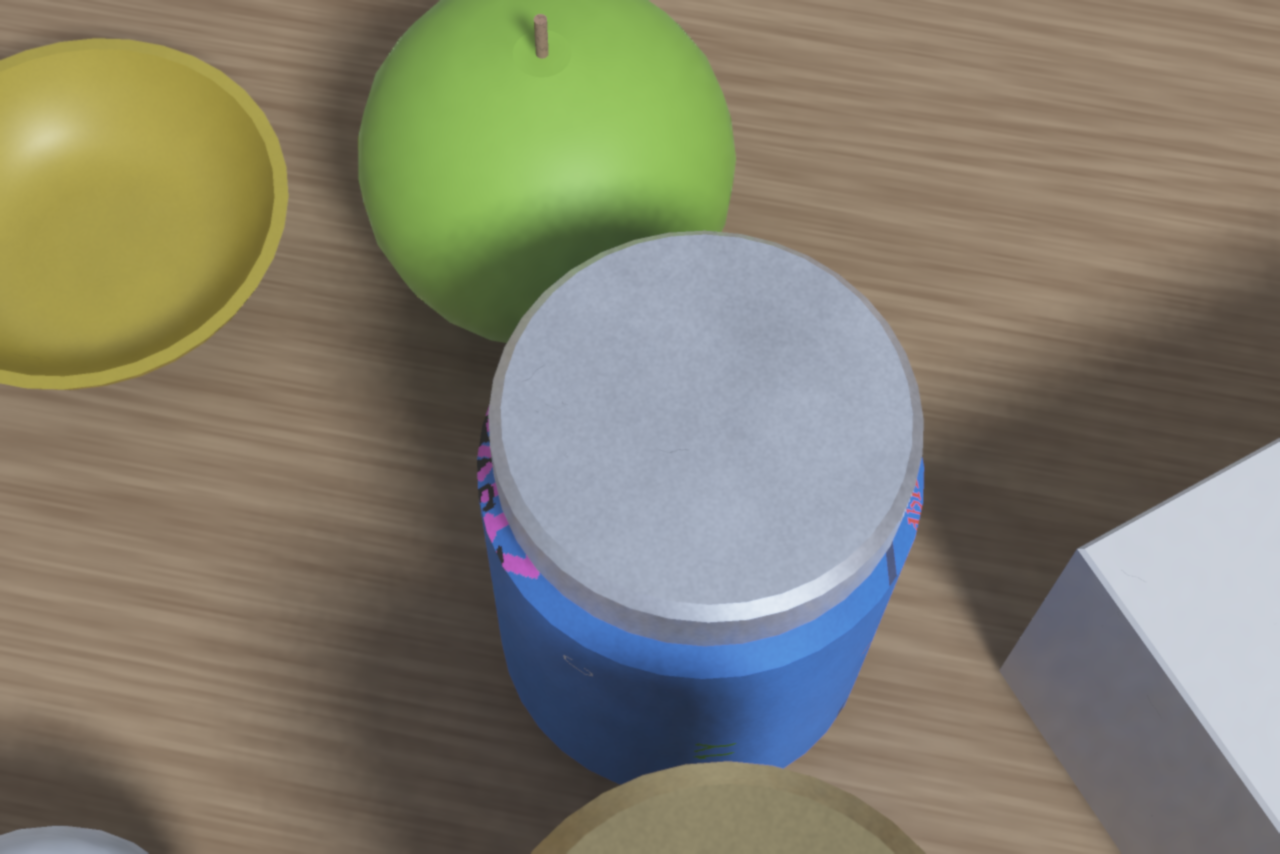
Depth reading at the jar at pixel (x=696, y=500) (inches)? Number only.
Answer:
10.6
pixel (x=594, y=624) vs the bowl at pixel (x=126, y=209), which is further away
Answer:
bowl at pixel (x=126, y=209)
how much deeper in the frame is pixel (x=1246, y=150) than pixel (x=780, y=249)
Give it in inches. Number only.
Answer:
5.2
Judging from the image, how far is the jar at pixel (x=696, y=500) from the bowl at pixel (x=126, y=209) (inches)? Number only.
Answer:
7.6
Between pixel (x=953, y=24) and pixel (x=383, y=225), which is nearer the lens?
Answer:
pixel (x=383, y=225)
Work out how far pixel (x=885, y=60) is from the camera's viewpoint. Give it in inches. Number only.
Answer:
16.9
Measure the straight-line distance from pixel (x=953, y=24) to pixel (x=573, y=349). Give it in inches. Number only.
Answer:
7.8
